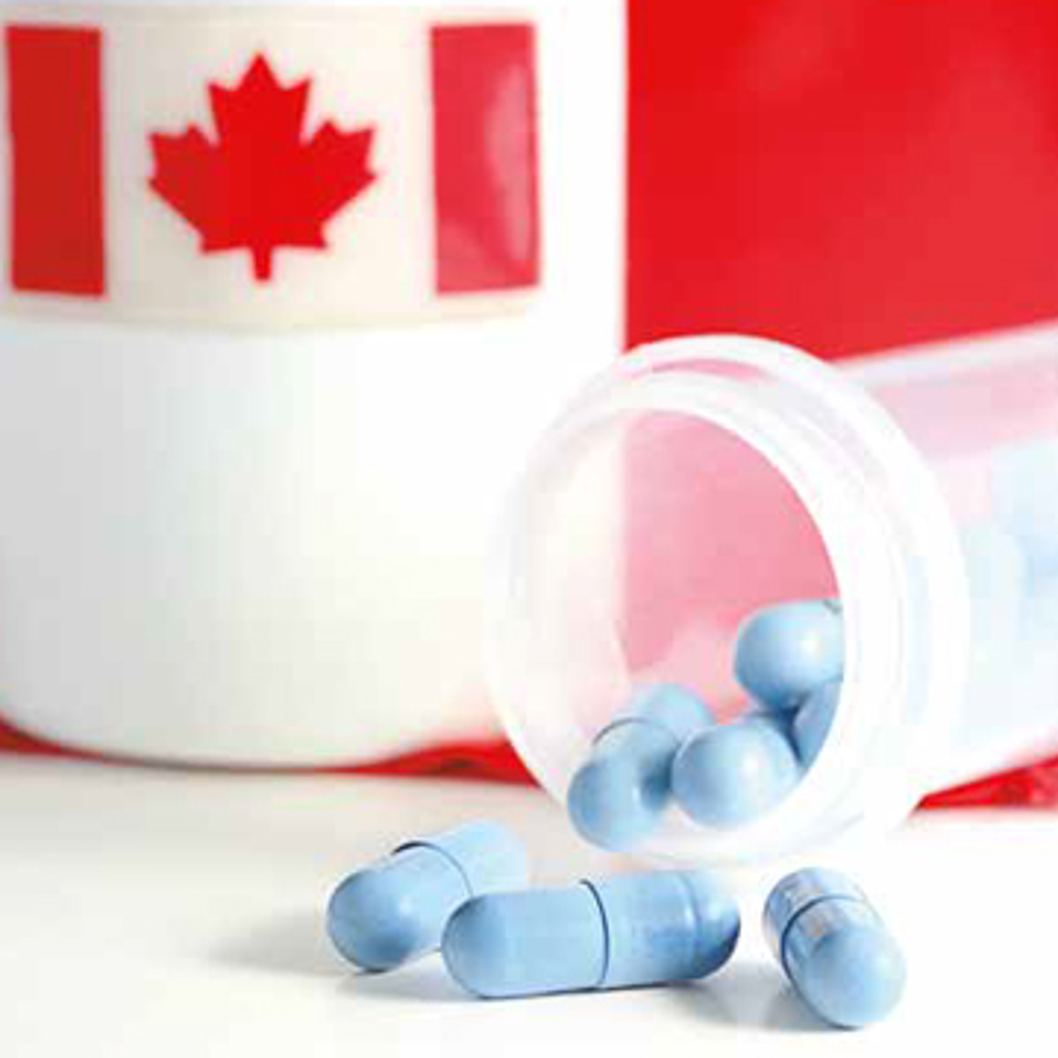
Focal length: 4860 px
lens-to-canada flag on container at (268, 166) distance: 34.4 cm
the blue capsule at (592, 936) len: 1.9 cm
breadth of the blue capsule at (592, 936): 0.7 cm
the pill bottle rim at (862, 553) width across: 3.5 cm
